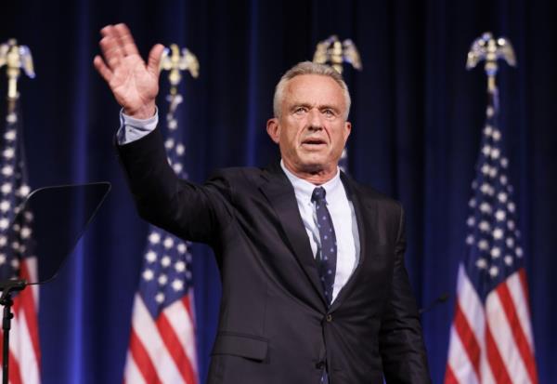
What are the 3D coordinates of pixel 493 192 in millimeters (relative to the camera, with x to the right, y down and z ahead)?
(1185, 5, 8695)

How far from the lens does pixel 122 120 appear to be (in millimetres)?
2941

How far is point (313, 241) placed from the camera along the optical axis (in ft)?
11.1

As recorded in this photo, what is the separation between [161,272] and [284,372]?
4.79 meters

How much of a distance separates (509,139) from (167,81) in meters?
1.97

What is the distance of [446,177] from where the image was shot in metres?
8.91

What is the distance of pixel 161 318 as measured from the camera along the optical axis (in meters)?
7.88

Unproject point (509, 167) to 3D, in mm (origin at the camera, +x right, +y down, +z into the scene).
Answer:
(1287, -135, 8797)

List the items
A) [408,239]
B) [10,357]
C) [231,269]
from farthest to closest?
1. [408,239]
2. [10,357]
3. [231,269]

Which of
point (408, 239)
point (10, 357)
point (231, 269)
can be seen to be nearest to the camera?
point (231, 269)

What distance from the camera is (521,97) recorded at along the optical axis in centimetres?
895

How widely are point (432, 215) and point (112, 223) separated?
186 cm

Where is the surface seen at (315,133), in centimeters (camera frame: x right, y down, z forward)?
(8, -13, 358)

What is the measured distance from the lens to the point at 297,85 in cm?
370

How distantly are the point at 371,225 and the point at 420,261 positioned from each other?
5.29 metres

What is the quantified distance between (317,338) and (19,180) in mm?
4742

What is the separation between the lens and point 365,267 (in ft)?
11.2

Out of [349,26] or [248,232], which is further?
[349,26]

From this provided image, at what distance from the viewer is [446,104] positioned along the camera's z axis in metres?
8.97

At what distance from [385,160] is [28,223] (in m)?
4.80

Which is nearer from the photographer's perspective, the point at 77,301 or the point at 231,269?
the point at 231,269

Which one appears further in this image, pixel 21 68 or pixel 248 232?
pixel 21 68

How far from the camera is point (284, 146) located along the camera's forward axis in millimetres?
3691
